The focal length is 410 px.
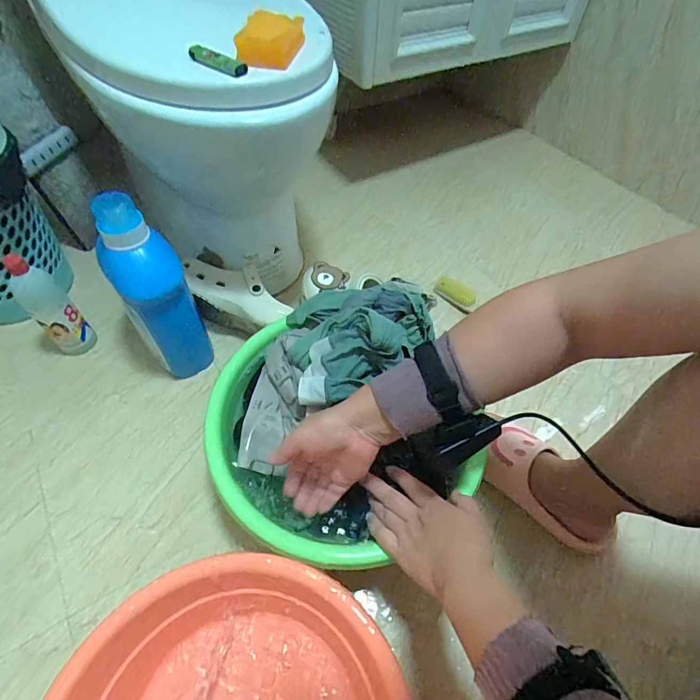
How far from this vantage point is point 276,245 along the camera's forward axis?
778 millimetres

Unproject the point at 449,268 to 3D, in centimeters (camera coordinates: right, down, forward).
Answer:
(21.5, -17.7, 88.4)

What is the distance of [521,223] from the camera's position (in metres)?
1.000

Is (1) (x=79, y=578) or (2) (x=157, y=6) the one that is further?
(2) (x=157, y=6)

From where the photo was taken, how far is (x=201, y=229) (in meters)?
0.710

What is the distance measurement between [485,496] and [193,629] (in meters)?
0.433

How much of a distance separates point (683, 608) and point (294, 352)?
0.613 metres

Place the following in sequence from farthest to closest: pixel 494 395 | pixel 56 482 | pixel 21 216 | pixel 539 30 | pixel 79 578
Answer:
pixel 539 30 → pixel 21 216 → pixel 56 482 → pixel 79 578 → pixel 494 395

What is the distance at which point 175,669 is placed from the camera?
0.478 meters

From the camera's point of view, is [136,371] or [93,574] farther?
[136,371]

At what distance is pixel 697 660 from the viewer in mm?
506

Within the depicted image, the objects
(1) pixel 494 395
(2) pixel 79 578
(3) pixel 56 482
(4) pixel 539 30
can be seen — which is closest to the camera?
(1) pixel 494 395

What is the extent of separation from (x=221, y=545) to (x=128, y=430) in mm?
242

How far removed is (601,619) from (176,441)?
25.99 inches

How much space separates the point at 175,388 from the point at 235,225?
0.294 m

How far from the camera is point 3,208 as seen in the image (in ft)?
2.093

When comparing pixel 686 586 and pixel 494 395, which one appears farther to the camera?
pixel 686 586

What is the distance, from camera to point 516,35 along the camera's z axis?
0.961m

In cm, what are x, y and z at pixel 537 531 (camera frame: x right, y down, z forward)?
(28.1, 27.2, 61.4)

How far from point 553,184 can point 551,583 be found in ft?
3.233

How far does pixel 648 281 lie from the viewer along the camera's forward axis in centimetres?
29.7

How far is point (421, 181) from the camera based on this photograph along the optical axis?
44.16 inches

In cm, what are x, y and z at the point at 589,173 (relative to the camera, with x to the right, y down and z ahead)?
(65.6, -48.4, 111.9)
